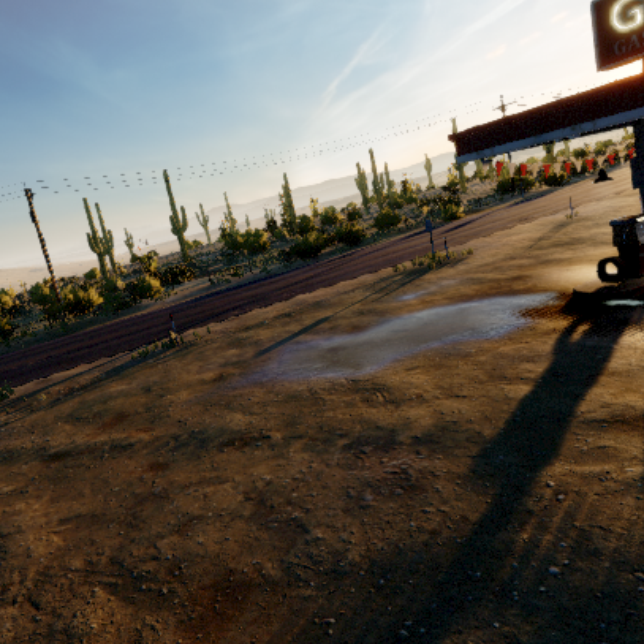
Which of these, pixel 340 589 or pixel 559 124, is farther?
pixel 559 124

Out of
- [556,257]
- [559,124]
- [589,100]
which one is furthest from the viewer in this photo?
[556,257]

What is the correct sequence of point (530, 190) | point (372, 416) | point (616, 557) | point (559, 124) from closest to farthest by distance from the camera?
point (616, 557), point (372, 416), point (559, 124), point (530, 190)

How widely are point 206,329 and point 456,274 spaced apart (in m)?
9.50

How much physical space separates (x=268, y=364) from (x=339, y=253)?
21018mm

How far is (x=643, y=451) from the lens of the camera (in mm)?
6870

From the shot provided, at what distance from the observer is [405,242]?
31.0m

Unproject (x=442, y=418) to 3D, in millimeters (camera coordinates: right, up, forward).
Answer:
(1890, -1558, 8579)

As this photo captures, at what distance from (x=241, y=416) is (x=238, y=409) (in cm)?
50

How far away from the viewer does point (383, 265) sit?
80.0 feet

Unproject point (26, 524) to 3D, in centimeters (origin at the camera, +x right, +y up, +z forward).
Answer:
(-476, -325, 766)

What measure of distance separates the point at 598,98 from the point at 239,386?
9.74 meters

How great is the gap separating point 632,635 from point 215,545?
170 inches

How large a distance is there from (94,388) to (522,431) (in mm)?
11479

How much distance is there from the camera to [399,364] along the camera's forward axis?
1153 cm

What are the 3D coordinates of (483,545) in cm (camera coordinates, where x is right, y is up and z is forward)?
(167, -236, 569)

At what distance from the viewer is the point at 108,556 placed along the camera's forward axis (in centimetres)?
657

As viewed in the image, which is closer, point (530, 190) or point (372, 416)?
point (372, 416)

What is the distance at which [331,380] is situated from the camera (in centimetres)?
1133

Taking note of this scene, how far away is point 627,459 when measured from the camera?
6771 millimetres

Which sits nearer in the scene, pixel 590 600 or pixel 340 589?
pixel 590 600

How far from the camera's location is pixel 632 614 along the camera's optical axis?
4.65 metres

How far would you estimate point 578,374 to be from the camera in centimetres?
938
